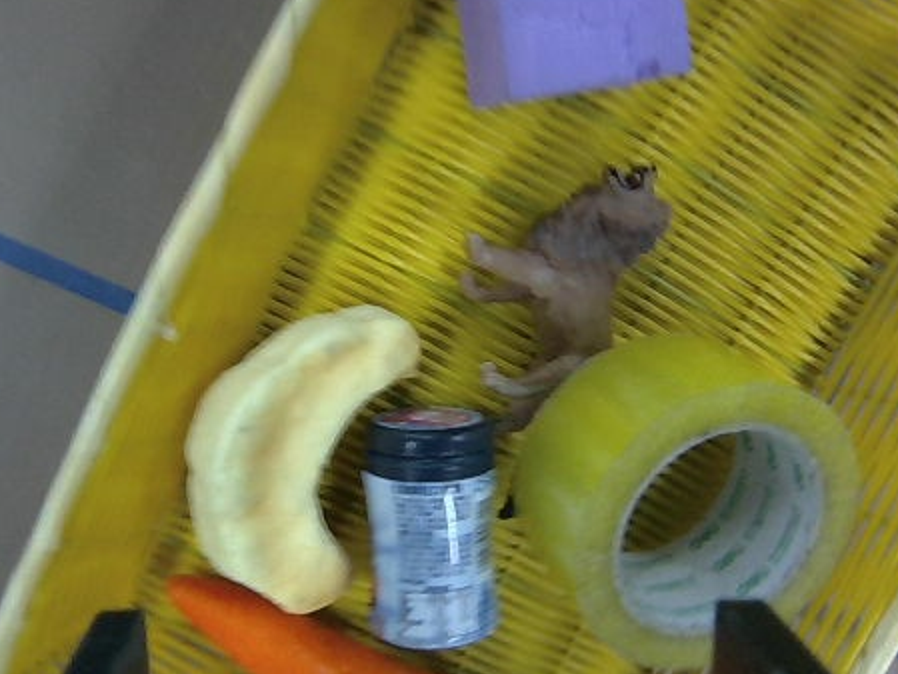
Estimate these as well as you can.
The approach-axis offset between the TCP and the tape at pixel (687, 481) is 222 millimeters.
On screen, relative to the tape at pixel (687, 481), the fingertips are lower.
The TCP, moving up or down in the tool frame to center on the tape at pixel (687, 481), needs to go 43 millimeters down.
